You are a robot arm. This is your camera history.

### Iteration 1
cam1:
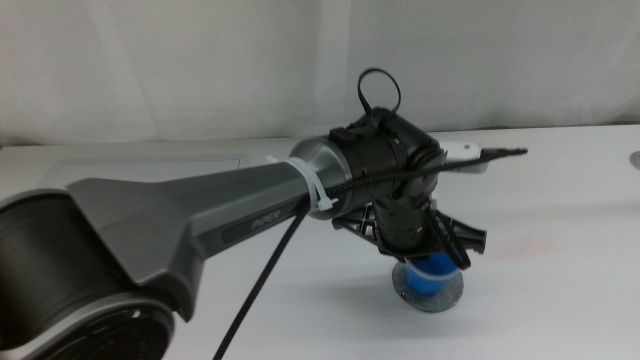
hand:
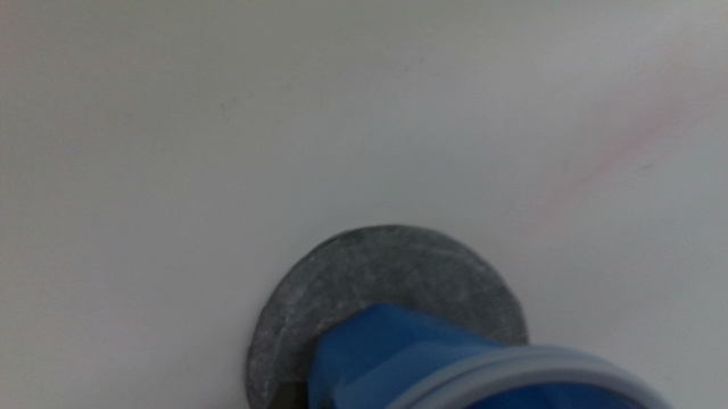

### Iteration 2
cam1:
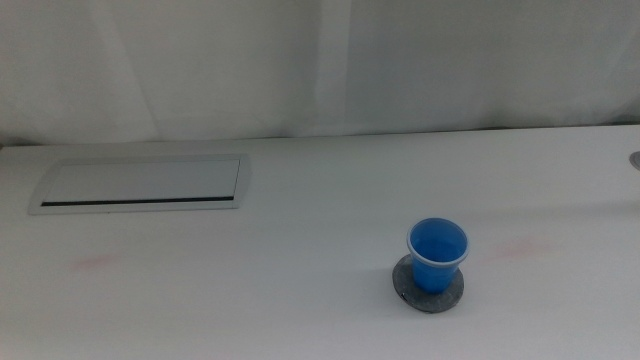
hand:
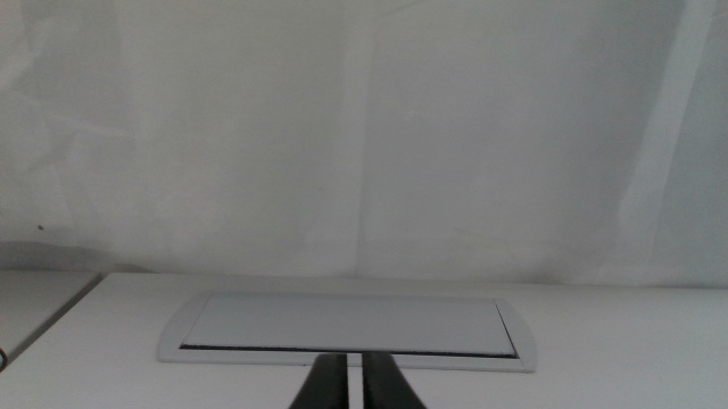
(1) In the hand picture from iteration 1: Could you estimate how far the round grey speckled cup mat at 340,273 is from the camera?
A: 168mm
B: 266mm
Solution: A: 168mm
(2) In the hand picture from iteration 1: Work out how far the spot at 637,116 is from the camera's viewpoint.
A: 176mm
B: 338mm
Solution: A: 176mm
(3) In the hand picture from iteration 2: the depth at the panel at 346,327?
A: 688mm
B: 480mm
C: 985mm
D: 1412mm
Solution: B: 480mm
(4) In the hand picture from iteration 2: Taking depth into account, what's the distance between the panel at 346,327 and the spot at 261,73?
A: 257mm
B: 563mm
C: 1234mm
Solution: A: 257mm
